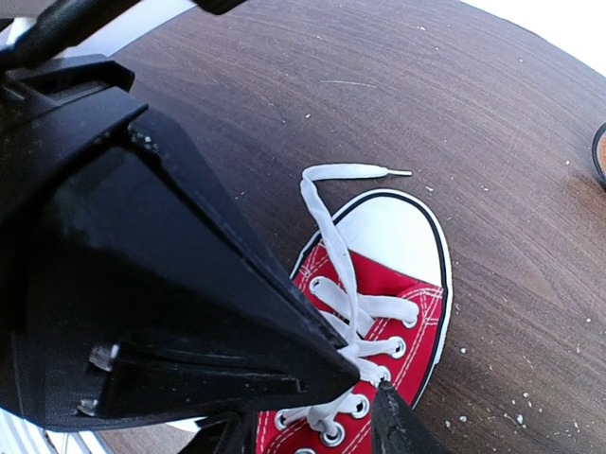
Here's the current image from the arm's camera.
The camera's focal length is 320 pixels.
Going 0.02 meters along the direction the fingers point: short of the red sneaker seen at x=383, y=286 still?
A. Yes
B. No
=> A.
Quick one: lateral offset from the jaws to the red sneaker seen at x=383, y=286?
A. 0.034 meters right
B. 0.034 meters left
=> A.
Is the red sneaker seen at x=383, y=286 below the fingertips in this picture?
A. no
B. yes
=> A.
